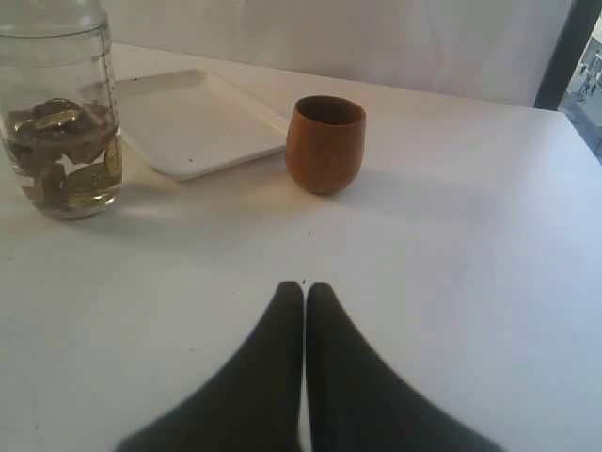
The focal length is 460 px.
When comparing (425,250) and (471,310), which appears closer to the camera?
(471,310)

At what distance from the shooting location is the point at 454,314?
1.108ft

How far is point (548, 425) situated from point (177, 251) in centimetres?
27.3

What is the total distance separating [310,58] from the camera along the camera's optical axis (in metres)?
0.718

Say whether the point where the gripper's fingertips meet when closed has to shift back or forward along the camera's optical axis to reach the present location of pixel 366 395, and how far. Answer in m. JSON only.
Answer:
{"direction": "back", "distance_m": 0.051}

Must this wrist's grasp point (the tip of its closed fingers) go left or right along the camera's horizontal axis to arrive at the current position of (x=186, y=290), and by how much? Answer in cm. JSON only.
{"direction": "left", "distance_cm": 8.2}

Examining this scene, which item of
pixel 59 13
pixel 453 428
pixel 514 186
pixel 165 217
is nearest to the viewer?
pixel 453 428

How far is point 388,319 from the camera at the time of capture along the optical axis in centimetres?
32.6

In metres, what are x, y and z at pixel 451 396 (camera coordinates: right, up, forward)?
(0.092, -0.115, 0.282)

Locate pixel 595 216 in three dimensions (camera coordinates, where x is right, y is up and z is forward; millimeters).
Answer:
(294, -10, 465)

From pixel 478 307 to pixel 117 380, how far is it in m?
0.250

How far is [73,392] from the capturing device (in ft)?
0.856

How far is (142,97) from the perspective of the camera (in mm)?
581

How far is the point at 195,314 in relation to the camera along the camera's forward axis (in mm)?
313

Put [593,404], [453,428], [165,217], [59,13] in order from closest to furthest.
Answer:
[453,428]
[593,404]
[59,13]
[165,217]

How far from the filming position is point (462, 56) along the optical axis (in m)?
0.684

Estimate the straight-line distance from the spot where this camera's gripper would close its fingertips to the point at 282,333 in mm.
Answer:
33

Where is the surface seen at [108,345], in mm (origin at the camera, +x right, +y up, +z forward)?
(-118, -85, 287)

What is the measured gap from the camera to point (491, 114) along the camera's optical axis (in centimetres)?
65.7

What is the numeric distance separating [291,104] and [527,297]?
375 mm

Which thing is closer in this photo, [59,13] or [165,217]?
[59,13]

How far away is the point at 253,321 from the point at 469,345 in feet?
0.482

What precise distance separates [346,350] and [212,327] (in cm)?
23.7

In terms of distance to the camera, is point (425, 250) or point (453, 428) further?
point (425, 250)

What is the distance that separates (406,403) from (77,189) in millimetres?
352

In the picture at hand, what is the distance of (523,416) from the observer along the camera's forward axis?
0.907ft

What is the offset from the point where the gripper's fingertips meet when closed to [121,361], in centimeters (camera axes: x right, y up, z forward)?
(-10.8, -5.9, 16.0)
